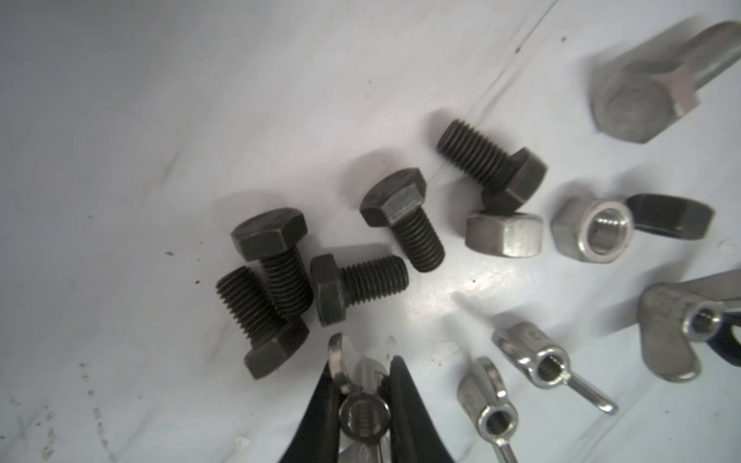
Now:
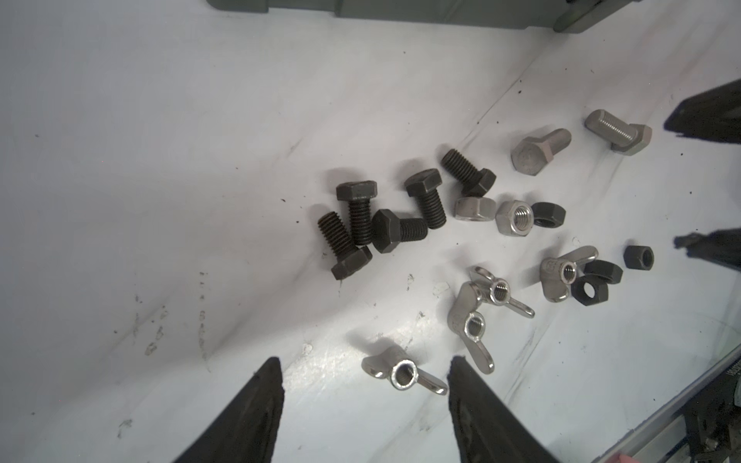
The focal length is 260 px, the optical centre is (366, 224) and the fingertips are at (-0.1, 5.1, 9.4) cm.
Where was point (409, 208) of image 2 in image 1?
[381, 237]
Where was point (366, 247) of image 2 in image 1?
[297, 319]
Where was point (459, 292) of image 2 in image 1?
[477, 358]
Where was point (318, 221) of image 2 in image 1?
[216, 285]
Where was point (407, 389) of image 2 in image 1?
out of view
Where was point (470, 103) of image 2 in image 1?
[500, 12]
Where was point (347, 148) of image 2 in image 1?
[259, 152]
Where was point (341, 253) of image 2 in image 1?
[255, 334]
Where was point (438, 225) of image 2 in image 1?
[430, 266]
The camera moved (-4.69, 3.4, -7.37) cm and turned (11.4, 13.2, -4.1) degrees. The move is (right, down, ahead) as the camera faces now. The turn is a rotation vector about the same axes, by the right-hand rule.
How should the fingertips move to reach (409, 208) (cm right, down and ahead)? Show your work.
In image 1: (381, 237)
Lens distortion: small
Without the rotation = (381, 237) rotated by (-11.4, -13.2, 4.1) degrees = (317, 290)
Disparity in x = 317 - 409 = -92 px
Pixels from centre = 317 - 366 = -49 px
Depth = (focal length * move right - pixels from centre * move ahead) / disparity = (260 * (-4.69) - (-49) * (-7.37)) / (-92) = (-1219.4 - 361.13) / (-92) = -1580.53 / (-92) = 17.2 cm
Right of the camera = (x - centre x) * depth / focal length = (409 - 366) * 17.2 / 260 = 2.8 cm
Down from the camera = (y - centre y) * depth / focal length = (208 - 224) * 17.2 / 260 = -1.1 cm
From the fingertips = (right, down, depth) - fingertips = (2.8, -1.1, 17.2) - (-0.1, 5.1, 9.4) = (2.9, -6.2, 7.8) cm
Between the fingers? no
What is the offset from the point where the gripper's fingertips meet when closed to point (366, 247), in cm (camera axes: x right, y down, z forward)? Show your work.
In image 1: (297, 319)
Lens distortion: small
Without the rotation = (297, 319) rotated by (-11.4, -13.2, 4.1) degrees = (205, 389)
Disparity in x = 205 - 366 = -161 px
Pixels from centre = 205 - 366 = -161 px
Depth = (focal length * move right - pixels from centre * move ahead) / disparity = (260 * (-4.69) - (-161) * (-7.37)) / (-161) = (-1219.4 - 1186.57) / (-161) = -2405.97 / (-161) = 14.9 cm
Right of the camera = (x - centre x) * depth / focal length = (366 - 366) * 14.9 / 260 = 0.0 cm
Down from the camera = (y - centre y) * depth / focal length = (247 - 224) * 14.9 / 260 = 1.3 cm
From the fingertips = (right, down, depth) - fingertips = (0.0, 1.3, 14.9) - (-0.1, 5.1, 9.4) = (0.1, -3.8, 5.5) cm
Between the fingers? no
